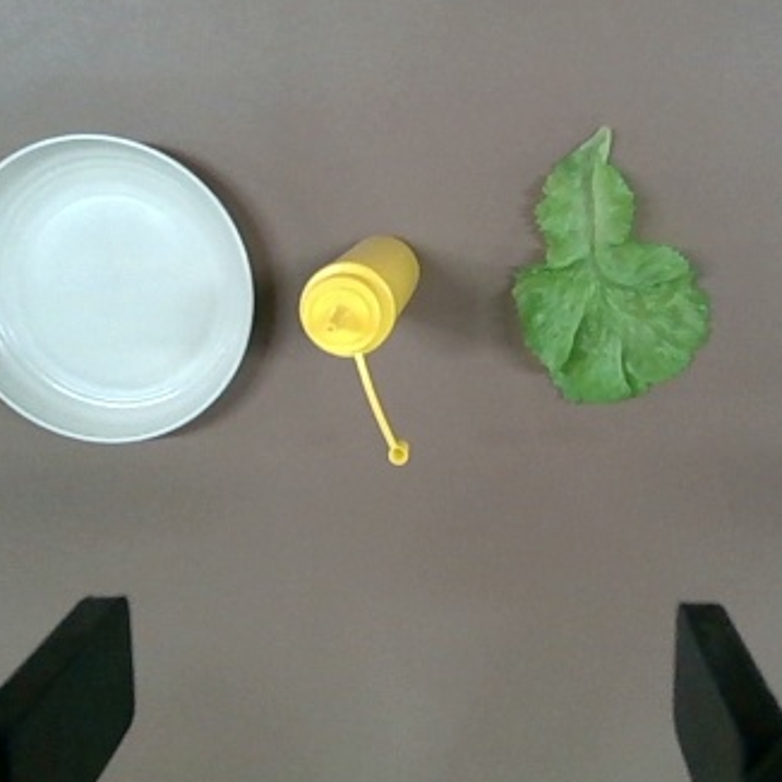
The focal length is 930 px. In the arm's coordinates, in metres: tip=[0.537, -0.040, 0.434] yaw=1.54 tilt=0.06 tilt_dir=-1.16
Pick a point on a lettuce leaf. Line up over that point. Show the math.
Lettuce leaf: at (605, 284)
Going straight down, the gripper lands at: (489, 282)
Error right in the picture ≈ 0.072 m
Error up in the picture ≈ 0.001 m
Picture right, in the arm's axes = (cos(yaw), sin(yaw)) = (cos(1.54), sin(1.54)) = (0.031, 1.000)
Picture up, in the arm's axes = (-sin(yaw), cos(yaw)) = (-1.000, 0.031)
Move = error right × picture right + error up × picture up = 0.072 × (0.031, 1.000) + 0.001 × (-1.000, 0.031) = (0.001, 0.072) m
Goal = tip + move = (0.537, -0.040) + (0.001, 0.072) = (0.538, 0.032) m
Length of the move = √(0.001² + 0.072²) = 0.072 m
Lined up before the move (within 0.02 m)? 0.072 ≥ 0.02, so no
